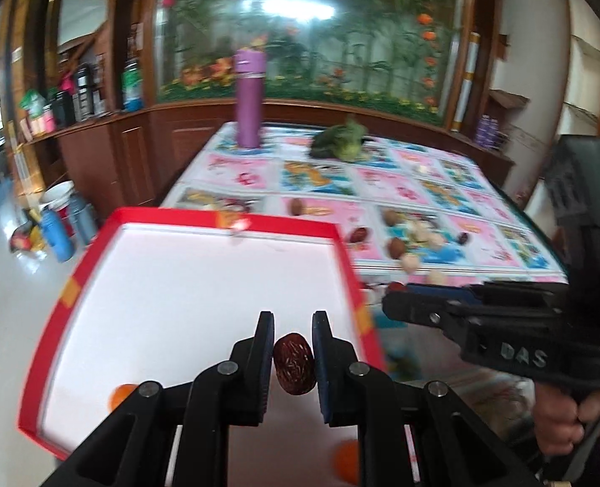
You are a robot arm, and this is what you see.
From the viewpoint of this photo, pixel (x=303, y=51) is 43.0 inches away.
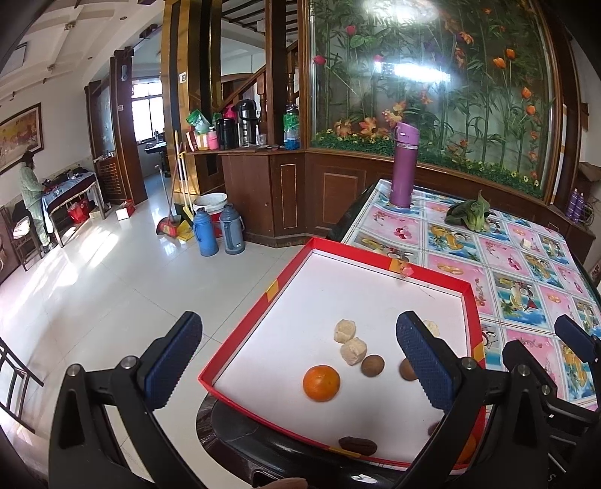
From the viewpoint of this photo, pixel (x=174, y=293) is 52.3 inches away.
